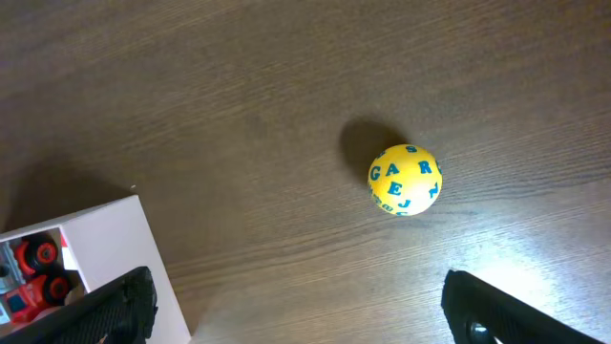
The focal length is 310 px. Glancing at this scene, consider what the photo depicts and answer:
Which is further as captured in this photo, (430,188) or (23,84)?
(23,84)

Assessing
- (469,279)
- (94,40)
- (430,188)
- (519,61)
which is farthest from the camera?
(94,40)

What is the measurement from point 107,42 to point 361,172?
0.30 m

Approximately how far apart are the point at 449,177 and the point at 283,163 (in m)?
0.17

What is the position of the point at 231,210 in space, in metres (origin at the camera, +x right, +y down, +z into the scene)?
(-0.079, 0.044, 0.343)

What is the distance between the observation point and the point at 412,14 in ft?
0.98

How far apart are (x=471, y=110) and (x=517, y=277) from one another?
18.9 cm

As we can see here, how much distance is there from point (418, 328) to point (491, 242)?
12.5 cm

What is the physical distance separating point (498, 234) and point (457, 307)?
291mm

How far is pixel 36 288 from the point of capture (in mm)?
331

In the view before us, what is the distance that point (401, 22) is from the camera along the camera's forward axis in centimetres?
30.2

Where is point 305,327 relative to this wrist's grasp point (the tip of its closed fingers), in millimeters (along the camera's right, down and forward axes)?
(4, 147, 263)

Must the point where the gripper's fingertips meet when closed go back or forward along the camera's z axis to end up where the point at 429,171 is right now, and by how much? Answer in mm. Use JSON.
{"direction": "forward", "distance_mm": 168}

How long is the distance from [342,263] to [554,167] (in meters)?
0.24

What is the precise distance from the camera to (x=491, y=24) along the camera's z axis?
11.67 inches

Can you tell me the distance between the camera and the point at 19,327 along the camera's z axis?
32.0 centimetres

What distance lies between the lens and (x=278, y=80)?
0.32 meters

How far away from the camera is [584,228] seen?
31.9 centimetres

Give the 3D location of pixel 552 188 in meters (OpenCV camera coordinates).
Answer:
(0.257, 0.018, 0.315)

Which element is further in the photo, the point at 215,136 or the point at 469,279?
the point at 215,136

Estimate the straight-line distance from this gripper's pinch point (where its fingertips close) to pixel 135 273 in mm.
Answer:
48

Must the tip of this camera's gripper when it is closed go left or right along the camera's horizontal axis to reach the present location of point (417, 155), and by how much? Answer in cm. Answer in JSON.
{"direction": "right", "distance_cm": 10.0}

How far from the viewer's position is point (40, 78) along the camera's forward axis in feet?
1.10

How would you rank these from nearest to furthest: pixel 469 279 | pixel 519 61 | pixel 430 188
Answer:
pixel 469 279, pixel 430 188, pixel 519 61

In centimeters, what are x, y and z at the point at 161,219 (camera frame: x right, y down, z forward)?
(-16.0, 5.5, 35.0)

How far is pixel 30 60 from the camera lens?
0.33 meters
